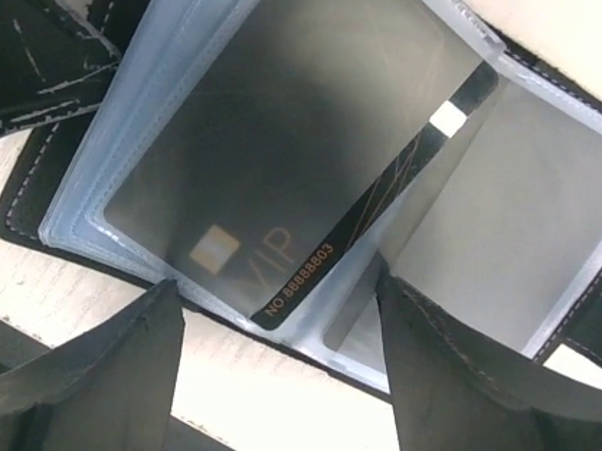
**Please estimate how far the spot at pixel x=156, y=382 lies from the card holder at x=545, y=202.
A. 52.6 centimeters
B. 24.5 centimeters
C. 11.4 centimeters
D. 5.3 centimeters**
C. 11.4 centimeters

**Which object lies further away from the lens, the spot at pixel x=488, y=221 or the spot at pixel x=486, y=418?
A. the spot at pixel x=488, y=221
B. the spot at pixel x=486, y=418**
A. the spot at pixel x=488, y=221

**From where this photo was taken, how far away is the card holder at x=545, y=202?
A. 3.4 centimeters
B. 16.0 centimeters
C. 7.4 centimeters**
B. 16.0 centimeters

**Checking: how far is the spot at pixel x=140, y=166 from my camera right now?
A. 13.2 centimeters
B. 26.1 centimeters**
A. 13.2 centimeters

